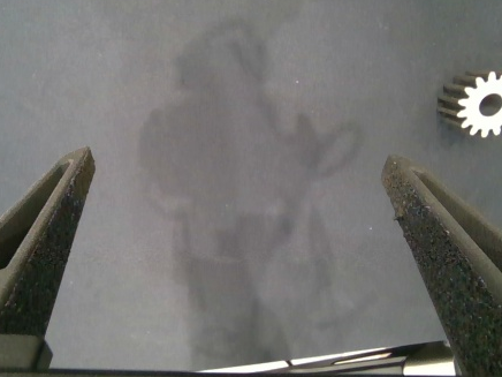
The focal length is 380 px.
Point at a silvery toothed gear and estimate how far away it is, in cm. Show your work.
Position in the image: (479, 100)
Edge pixels: (481, 72), (481, 136)
Size in pixels = 136 - 72 = 64 px
True size ~ 4.2 cm
Distance = focal length * true size / size in pixels = 380 * 4.2 / 64 = 24.9 cm
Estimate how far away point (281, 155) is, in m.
0.284
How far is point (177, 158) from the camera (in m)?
0.287
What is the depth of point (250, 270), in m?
0.318
